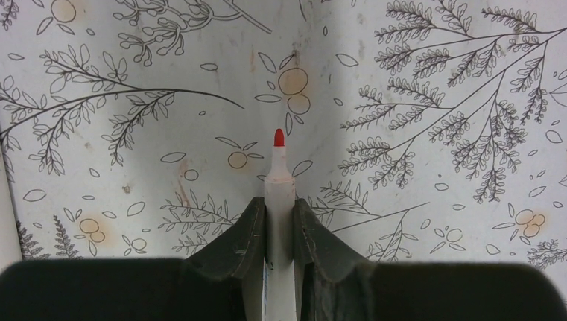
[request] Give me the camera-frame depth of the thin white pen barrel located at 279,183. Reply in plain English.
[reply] Roughly 13.5 centimetres.
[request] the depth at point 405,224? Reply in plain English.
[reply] The depth is 16.1 centimetres.
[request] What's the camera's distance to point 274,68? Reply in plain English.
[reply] Estimated at 13.6 centimetres.
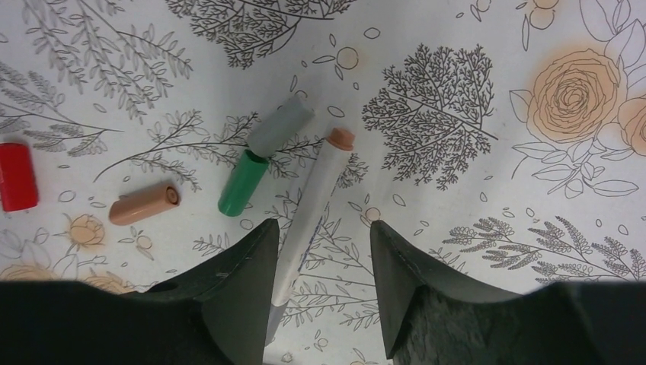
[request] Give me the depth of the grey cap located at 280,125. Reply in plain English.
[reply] Roughly 13.7 centimetres.
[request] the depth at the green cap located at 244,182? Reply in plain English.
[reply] The depth is 14.7 centimetres.
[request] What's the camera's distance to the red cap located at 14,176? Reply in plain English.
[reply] Estimated at 15.1 centimetres.
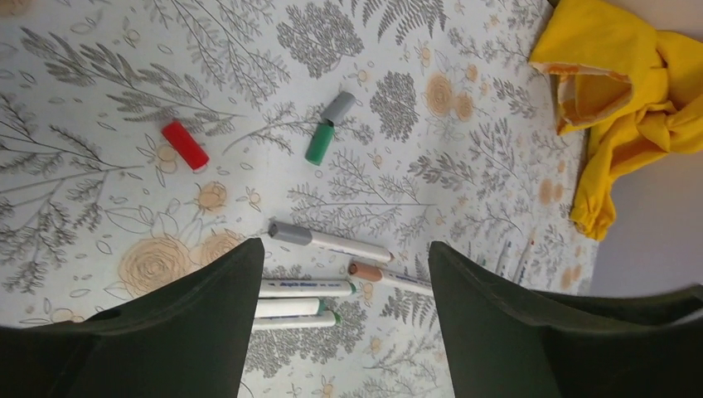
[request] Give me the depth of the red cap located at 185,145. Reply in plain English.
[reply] Roughly 21.8 centimetres.
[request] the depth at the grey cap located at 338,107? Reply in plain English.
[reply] The depth is 27.7 centimetres.
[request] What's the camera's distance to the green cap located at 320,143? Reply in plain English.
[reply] Estimated at 27.2 centimetres.
